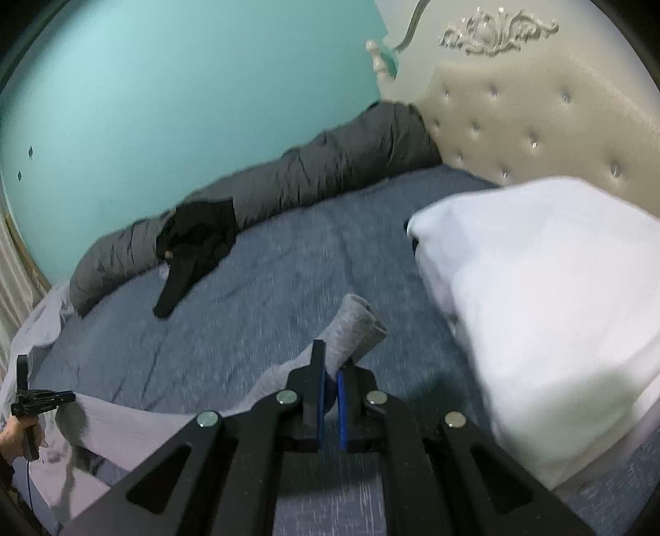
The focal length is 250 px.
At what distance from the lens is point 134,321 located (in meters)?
0.592

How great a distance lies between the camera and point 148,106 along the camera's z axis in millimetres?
750

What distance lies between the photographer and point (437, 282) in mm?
210

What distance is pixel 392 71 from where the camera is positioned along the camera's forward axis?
2.594 feet

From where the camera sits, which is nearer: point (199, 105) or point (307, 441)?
point (307, 441)

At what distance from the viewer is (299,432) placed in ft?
0.220

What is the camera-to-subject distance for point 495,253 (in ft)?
0.464

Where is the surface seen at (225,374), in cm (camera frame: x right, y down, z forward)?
(-16.2, 14.3, 35.6)

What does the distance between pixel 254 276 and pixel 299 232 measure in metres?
0.195

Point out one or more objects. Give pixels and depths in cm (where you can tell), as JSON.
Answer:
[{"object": "tufted cream headboard", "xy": [536, 124]}, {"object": "black garment", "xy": [194, 243], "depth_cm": 76.1}, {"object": "blue bedcover", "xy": [289, 289], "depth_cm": 48.7}, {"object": "rolled dark grey duvet", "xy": [309, 177], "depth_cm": 75.4}]

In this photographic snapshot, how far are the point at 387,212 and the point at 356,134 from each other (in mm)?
299

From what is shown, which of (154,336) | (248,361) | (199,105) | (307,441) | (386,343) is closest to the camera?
(307,441)

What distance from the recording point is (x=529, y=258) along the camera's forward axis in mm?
119

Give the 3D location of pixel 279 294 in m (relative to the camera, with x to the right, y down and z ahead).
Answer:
(-0.095, 0.022, 0.482)

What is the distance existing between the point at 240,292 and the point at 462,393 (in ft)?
1.530

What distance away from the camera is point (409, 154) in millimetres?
681

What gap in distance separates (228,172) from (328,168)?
0.558m

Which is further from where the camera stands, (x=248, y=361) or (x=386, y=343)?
(x=248, y=361)
